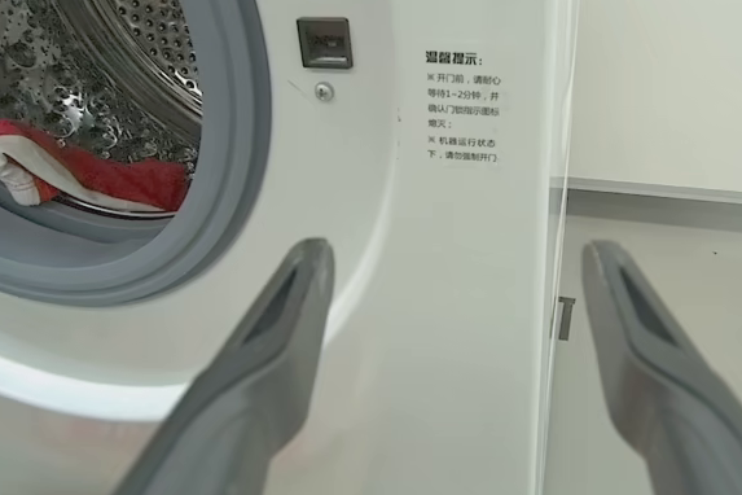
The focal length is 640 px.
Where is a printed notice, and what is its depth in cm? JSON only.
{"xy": [464, 86], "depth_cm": 24.3}
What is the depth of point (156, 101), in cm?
71.4
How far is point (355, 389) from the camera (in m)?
0.35
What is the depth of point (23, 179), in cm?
41.9
